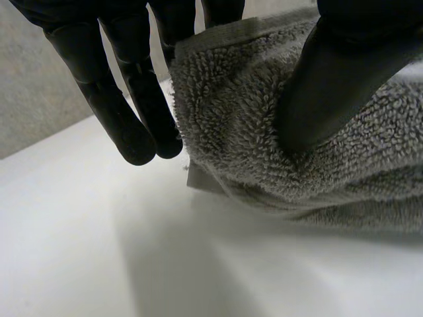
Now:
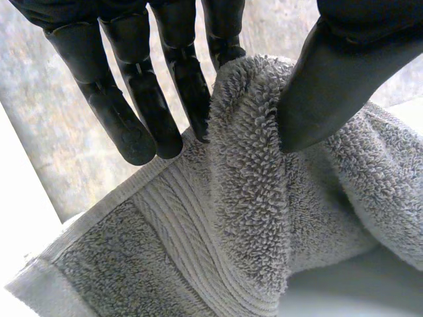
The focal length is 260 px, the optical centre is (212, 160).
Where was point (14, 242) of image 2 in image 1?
out of view
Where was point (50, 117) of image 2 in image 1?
out of view
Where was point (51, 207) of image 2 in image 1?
out of view
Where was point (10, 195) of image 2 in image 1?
out of view
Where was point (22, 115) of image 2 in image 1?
out of view
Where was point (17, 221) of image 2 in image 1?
out of view
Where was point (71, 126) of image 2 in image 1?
out of view
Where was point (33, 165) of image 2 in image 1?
out of view
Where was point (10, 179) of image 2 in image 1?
out of view
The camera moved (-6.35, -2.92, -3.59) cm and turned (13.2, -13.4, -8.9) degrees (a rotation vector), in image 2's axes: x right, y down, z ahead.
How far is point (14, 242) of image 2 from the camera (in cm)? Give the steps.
Match in image 1: out of view, so can't triangulate
Depth: about 43.5 cm
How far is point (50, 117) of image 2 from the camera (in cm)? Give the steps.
Match in image 1: out of view, so can't triangulate
Depth: about 57.5 cm
